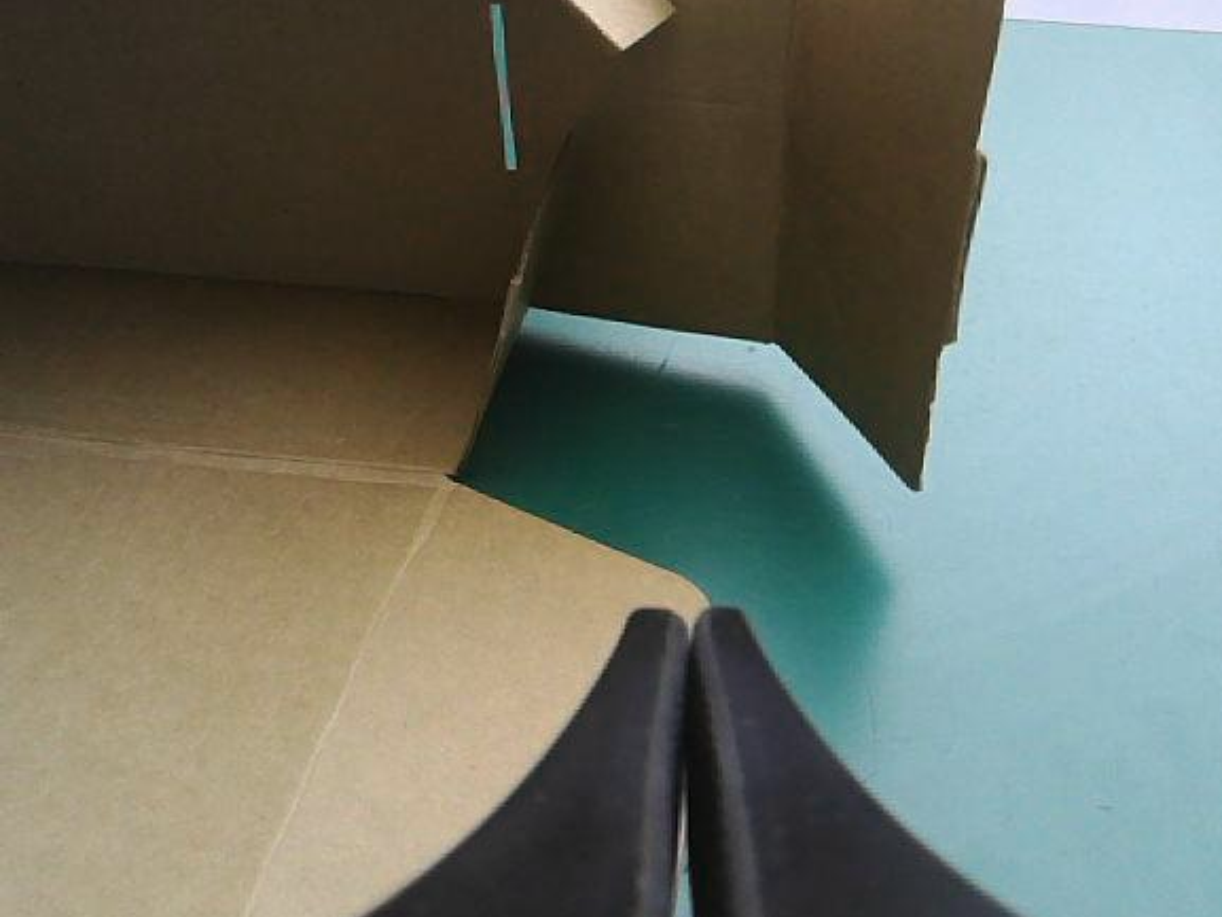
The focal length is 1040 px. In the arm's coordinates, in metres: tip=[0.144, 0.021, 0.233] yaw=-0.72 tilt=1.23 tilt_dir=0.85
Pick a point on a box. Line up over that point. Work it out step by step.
Box: pixel (299, 181)
Going straight down, the gripper lands: below the image
Gap right in the image ≈ -0.141 m
Gap up in the image ≈ 0.277 m
Image right, in the arm's axes = (cos(yaw), sin(yaw)) = (cos(-0.72), sin(-0.72)) = (0.752, -0.659)
Image up, in the arm's axes = (-sin(yaw), cos(yaw)) = (0.659, 0.752)
Move = gap right × image right + gap up × image up = -0.141 × (0.752, -0.659) + 0.277 × (0.659, 0.752) = (0.077, 0.301) m
Target = tip + move = (0.144, 0.021) + (0.077, 0.301) = (0.221, 0.322) m
Length of the move = √(0.077² + 0.301²) = 0.311 m
Already lined up (within 0.02 m)? 0.311 ≥ 0.02, so no
